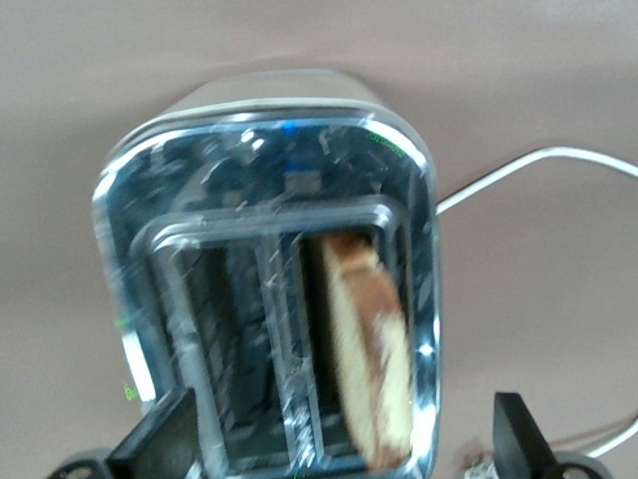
Question: how far do the fingers have to go forward to get to the bread
A: 0.077 m
B: 0.136 m
C: 0.044 m
Answer: C

Question: If I wanted my jaws lined up with the bread, how far would I slide sideways? I need it in m.
Answer: 0.005 m right

